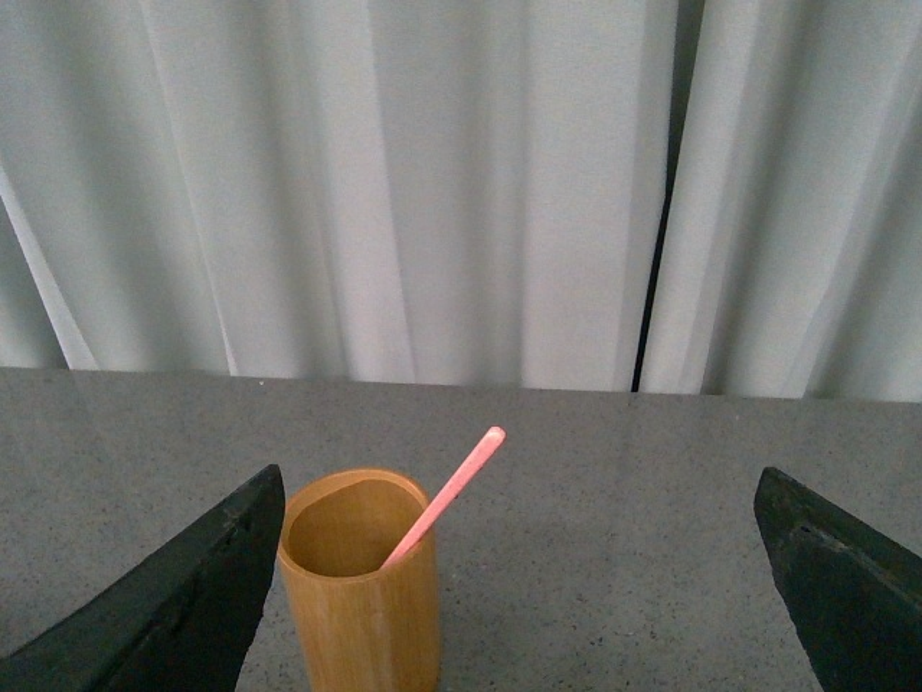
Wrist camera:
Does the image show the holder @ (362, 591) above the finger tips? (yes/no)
no
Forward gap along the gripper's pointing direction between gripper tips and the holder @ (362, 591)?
approx. 9.9 centimetres
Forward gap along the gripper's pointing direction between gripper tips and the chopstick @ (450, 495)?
approx. 11.4 centimetres
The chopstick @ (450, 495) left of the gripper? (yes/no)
yes
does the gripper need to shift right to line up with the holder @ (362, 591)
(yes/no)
no
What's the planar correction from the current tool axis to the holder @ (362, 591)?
5.5 centimetres left and 15.9 centimetres down
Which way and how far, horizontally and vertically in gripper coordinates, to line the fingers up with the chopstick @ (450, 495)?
1.4 centimetres left and 11.3 centimetres down
